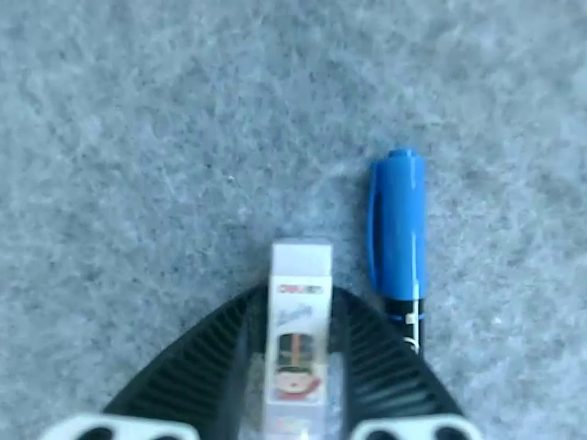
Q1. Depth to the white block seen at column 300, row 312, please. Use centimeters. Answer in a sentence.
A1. The camera is separated from the white block seen at column 300, row 312 by 10.6 centimeters.

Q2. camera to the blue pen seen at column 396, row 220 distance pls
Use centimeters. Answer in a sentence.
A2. In this image, the depth of the blue pen seen at column 396, row 220 is roughly 11.1 centimeters.

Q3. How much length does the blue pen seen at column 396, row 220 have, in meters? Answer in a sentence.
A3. Lengthwise, the blue pen seen at column 396, row 220 comes in at around 0.048 meters.

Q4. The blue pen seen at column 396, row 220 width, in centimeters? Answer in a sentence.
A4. Edge to edge, the blue pen seen at column 396, row 220 spans 1.6 centimeters.

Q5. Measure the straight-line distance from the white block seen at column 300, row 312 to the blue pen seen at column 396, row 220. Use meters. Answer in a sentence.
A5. The Euclidean distance from the white block seen at column 300, row 312 to the blue pen seen at column 396, row 220 measures 0.035 meters.

